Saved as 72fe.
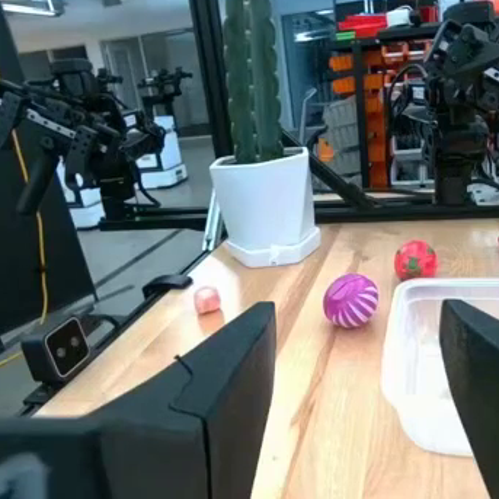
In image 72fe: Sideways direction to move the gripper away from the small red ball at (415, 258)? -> left
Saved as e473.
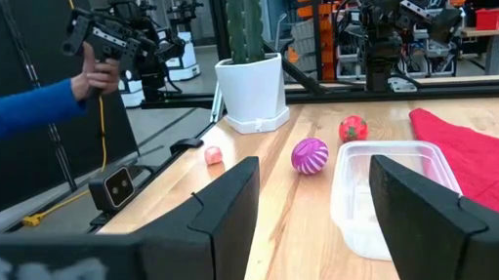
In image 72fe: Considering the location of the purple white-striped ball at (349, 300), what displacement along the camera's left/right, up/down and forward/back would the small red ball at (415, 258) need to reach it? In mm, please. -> 76 to the left, then 37 down, then 67 back
